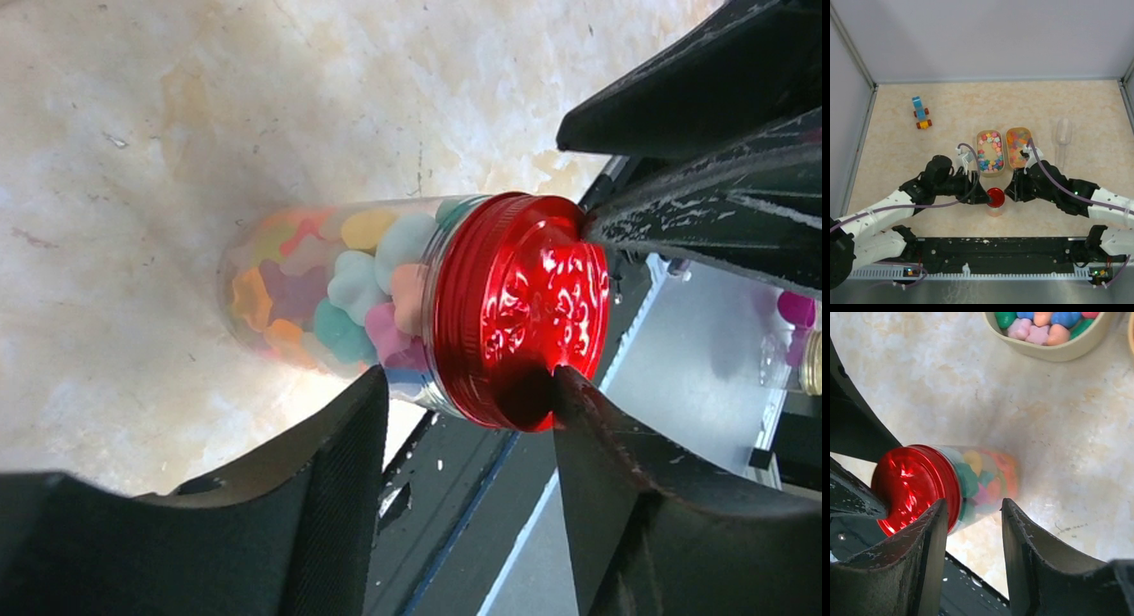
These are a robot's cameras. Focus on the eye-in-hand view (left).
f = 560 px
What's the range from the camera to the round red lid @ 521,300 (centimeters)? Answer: 13 cm
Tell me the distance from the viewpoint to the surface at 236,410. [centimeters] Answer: 22 cm
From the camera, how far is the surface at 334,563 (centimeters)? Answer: 9 cm
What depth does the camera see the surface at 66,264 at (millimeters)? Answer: 180 mm
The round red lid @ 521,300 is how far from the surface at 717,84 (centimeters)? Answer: 9 cm
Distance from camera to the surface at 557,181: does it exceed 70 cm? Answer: no
